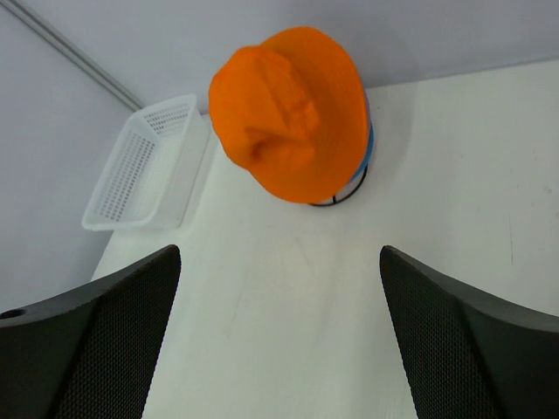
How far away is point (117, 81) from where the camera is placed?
928 mm

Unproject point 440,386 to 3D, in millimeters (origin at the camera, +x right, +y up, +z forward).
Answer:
(43, -49, 91)

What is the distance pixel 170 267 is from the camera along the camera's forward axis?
13.6 centimetres

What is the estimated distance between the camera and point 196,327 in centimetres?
63.0

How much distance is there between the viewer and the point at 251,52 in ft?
1.275

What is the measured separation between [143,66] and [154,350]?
87.0cm

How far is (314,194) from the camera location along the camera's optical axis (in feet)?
1.584

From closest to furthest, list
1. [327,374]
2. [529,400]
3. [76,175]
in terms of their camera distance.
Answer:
[529,400] < [327,374] < [76,175]

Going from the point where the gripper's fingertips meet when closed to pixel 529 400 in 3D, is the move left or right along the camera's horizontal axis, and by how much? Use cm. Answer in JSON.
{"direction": "right", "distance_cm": 4.8}

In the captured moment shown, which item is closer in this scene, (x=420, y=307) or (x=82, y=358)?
(x=82, y=358)

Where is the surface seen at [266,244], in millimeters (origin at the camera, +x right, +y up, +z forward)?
(-26, -70, 635)

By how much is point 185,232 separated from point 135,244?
0.161 meters

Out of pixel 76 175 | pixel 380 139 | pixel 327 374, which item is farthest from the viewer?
pixel 76 175

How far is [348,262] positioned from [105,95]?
0.808 metres

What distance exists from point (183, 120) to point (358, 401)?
2.477 feet

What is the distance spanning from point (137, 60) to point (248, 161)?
56.4cm

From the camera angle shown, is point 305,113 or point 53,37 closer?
point 305,113

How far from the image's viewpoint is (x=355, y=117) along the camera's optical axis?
0.438 metres

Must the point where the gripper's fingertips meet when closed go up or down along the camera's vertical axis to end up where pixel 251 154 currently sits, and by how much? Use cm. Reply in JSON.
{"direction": "up", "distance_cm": 8.4}

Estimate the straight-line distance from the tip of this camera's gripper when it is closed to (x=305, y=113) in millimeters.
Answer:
262

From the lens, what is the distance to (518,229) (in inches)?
17.75

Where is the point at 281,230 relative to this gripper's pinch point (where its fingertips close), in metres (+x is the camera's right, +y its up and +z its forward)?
(0.003, -0.025, 0.485)

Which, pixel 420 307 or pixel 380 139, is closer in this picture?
pixel 420 307

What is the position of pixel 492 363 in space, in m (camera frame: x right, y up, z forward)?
(0.044, -0.032, 0.069)

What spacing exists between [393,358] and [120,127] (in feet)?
2.995

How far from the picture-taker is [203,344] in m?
0.607

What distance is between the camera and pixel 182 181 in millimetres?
771
